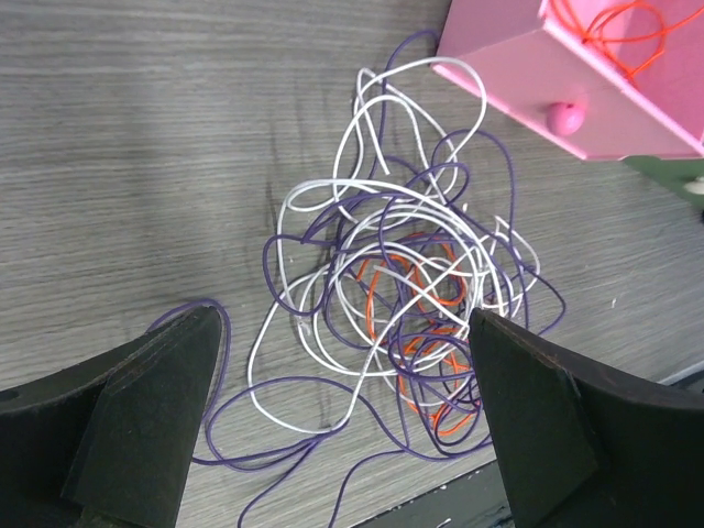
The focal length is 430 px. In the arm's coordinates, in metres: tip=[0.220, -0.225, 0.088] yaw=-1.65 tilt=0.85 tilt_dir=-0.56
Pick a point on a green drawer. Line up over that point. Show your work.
Green drawer: pixel (671, 173)
Where the gripper would land: (274, 283)
Error right in the picture ≈ 0.301 m
Error up in the picture ≈ 0.063 m
Picture right, in the arm's axes = (cos(yaw), sin(yaw)) = (cos(-1.65), sin(-1.65)) = (-0.079, -0.997)
Picture up, in the arm's axes = (-sin(yaw), cos(yaw)) = (0.997, -0.079)
Move = error right × picture right + error up × picture up = 0.301 × (-0.079, -0.997) + 0.063 × (0.997, -0.079) = (0.039, -0.305) m
Target = tip + move = (0.220, -0.225) + (0.039, -0.305) = (0.259, -0.530) m
Length of the move = √(0.039² + (-0.305)²) = 0.307 m
Lined up before the move (within 0.02 m)? 0.307 ≥ 0.02, so no
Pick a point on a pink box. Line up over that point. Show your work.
Pink box: pixel (541, 76)
Where the gripper would land: (274, 283)
Error right in the picture ≈ 0.119 m
Error up in the picture ≈ 0.101 m
Picture right, in the arm's axes = (cos(yaw), sin(yaw)) = (cos(-1.65), sin(-1.65)) = (-0.079, -0.997)
Picture up, in the arm's axes = (-sin(yaw), cos(yaw)) = (0.997, -0.079)
Move = error right × picture right + error up × picture up = 0.119 × (-0.079, -0.997) + 0.101 × (0.997, -0.079) = (0.091, -0.127) m
Target = tip + move = (0.220, -0.225) + (0.091, -0.127) = (0.311, -0.352) m
Length of the move = √(0.091² + (-0.127)²) = 0.156 m
Lined up before the move (within 0.02 m)? 0.156 ≥ 0.02, so no
